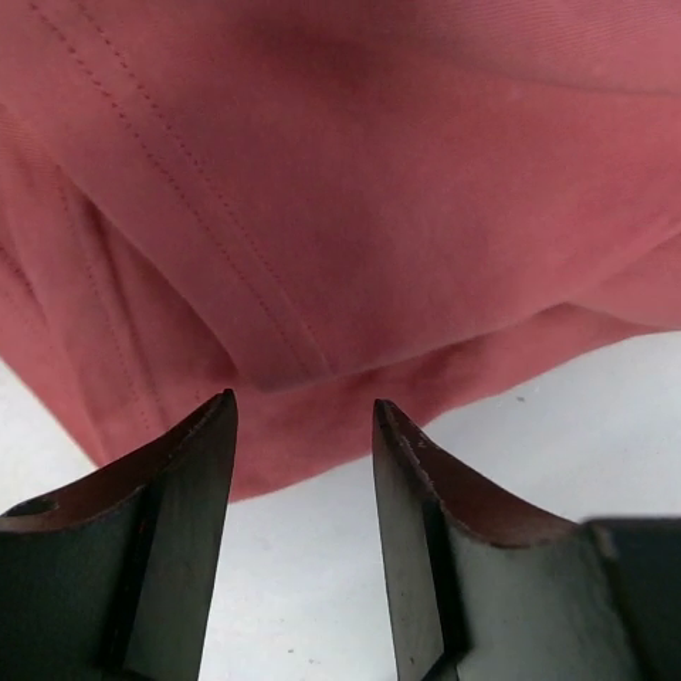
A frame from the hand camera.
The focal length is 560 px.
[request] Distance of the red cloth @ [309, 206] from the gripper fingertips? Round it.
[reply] About 5 cm from the red cloth @ [309, 206].
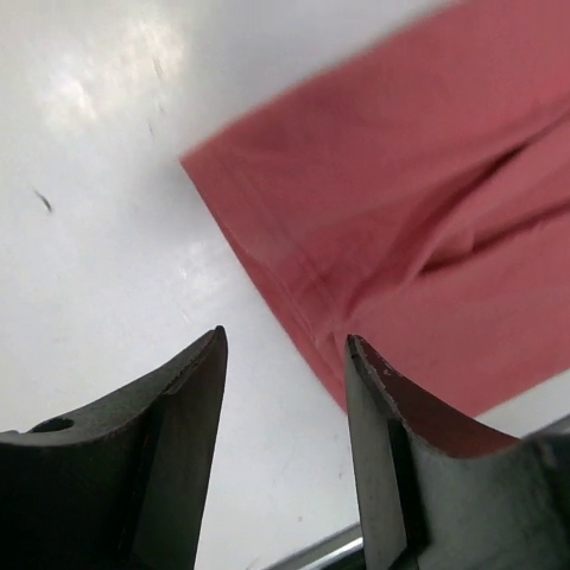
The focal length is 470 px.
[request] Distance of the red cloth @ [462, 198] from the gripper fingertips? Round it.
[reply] About 14 cm from the red cloth @ [462, 198].
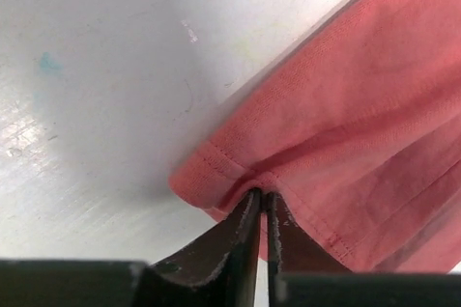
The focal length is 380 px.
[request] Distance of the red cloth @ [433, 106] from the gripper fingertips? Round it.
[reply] About 9 cm from the red cloth @ [433, 106].
